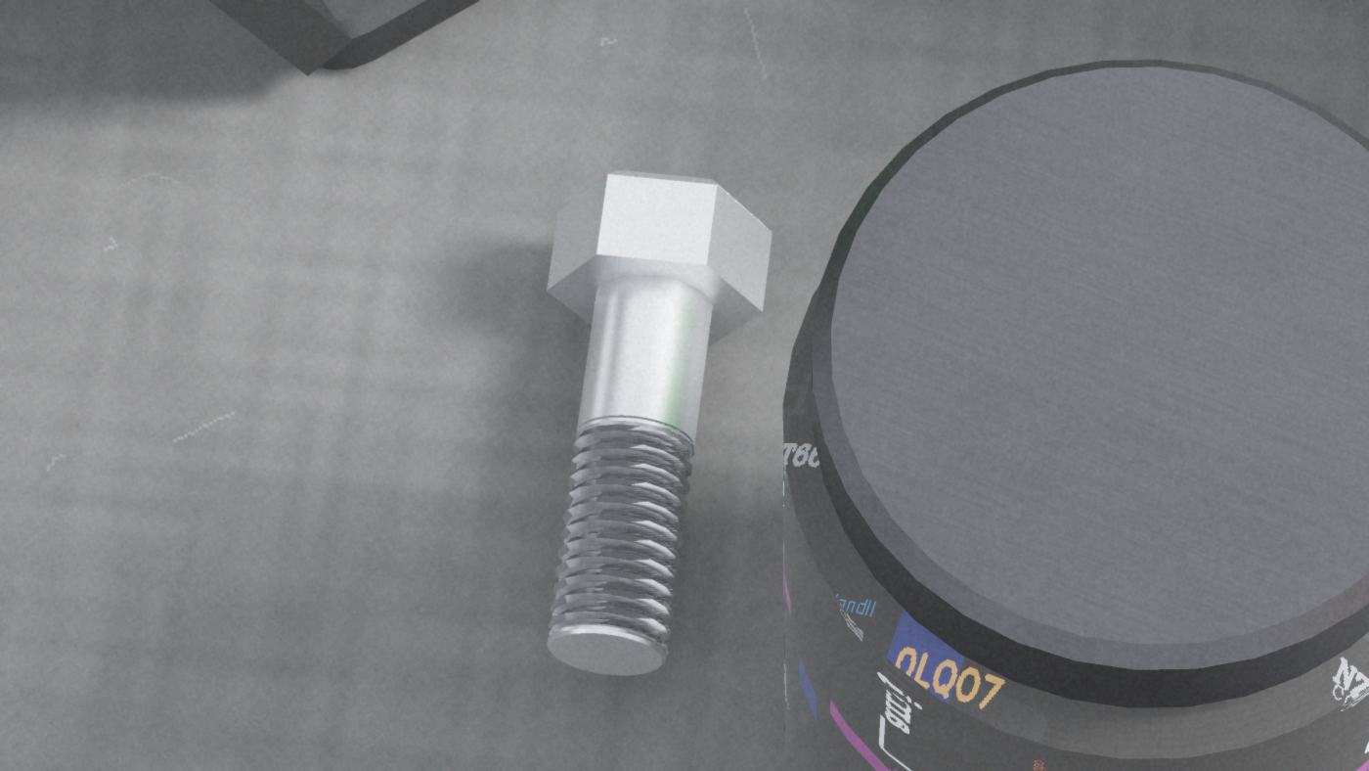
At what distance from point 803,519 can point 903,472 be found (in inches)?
0.87

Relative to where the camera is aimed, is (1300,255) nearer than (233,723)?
Yes

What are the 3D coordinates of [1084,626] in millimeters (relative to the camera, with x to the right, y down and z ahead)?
(40, 24, 440)

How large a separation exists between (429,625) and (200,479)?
3.8 cm

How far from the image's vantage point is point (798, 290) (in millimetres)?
592

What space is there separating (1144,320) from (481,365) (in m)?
0.154

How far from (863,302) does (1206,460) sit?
3.9cm

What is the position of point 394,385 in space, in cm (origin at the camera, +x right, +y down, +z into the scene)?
(-3.9, 0.0, 58.8)

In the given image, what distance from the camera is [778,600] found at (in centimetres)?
57.3

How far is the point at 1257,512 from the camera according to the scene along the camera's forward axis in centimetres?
44.5

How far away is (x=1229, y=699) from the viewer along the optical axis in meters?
0.450

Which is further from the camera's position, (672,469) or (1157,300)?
(672,469)

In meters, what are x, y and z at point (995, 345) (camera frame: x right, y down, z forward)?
(0.032, -0.004, 0.453)

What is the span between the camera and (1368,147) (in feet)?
1.517

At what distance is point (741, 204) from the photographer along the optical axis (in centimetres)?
59.8

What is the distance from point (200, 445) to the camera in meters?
0.585

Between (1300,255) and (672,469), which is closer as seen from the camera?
(1300,255)

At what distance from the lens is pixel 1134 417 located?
1.474 ft

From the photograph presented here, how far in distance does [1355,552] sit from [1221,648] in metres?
0.017

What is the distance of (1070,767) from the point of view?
1.509 ft

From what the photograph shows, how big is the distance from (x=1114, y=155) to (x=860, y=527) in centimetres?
4.9
